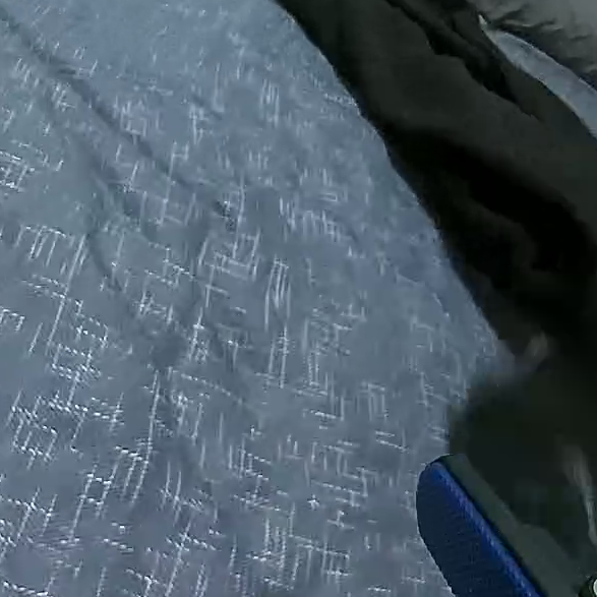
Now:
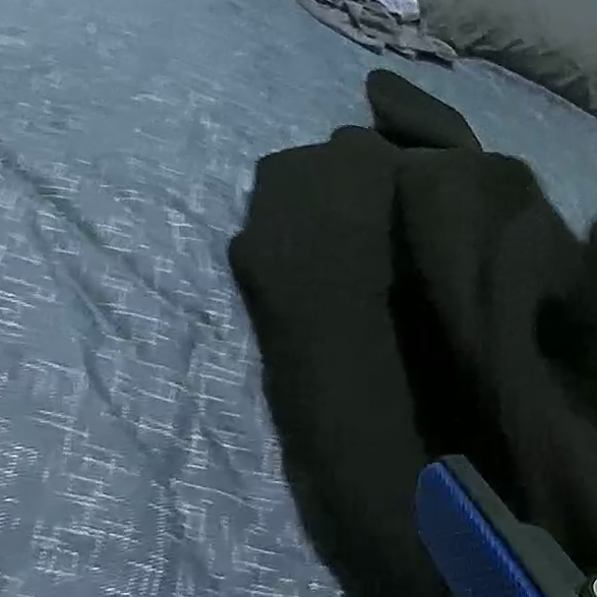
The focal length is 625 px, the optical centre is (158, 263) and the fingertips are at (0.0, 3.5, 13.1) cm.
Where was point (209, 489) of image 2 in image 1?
[207, 383]
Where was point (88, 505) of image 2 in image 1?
[74, 380]
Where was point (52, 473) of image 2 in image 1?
[39, 342]
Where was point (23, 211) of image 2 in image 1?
[38, 85]
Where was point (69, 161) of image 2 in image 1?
[89, 48]
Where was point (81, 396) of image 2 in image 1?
[79, 265]
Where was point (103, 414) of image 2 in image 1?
[101, 287]
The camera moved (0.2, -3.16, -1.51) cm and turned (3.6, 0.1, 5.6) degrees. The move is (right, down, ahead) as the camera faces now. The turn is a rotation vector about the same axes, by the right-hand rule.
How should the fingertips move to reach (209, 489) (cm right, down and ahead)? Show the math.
In image 1: (207, 383)
Lens distortion: too large to triangulate
Estimated depth ≈ 21.6 cm
Right of the camera ≈ 1.9 cm
Down from the camera ≈ 8.2 cm
Offset = (right, down, depth) − fingertips = (1.9, 8.2, 21.6) − (0.0, 3.5, 13.1) = (1.9, 4.7, 8.5) cm
Between the fingers? no
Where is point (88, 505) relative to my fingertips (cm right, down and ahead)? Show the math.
In image 1: (74, 380)
Lens distortion: too large to triangulate
Estimated depth ≈ 19.6 cm
Right of the camera ≈ -2.3 cm
Down from the camera ≈ 8.1 cm
Offset = (right, down, depth) − fingertips = (-2.3, 8.1, 19.6) − (0.0, 3.5, 13.1) = (-2.3, 4.6, 6.5) cm
Between the fingers? no
